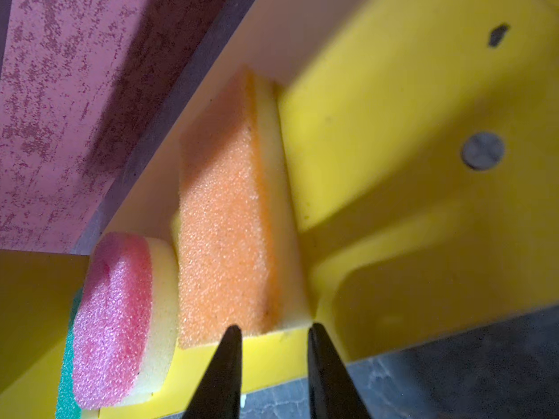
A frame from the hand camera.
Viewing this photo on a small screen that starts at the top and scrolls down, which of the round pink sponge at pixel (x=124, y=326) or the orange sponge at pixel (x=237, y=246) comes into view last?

The round pink sponge.

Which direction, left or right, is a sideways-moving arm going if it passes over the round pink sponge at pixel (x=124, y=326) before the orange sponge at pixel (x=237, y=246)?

Right.

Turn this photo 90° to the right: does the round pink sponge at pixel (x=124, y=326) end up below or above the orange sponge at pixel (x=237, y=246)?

Above.

